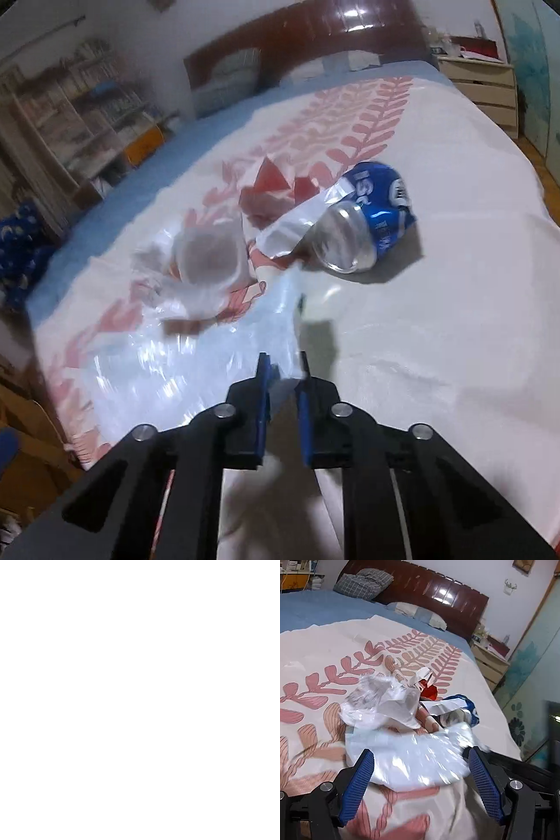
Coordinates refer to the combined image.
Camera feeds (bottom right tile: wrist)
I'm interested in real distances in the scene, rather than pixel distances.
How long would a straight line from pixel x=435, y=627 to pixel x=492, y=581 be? 111.7 cm.
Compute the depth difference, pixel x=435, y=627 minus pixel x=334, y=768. 146.6 cm.
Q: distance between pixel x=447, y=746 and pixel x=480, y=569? 236.7 cm.
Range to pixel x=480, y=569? 169.1 cm.
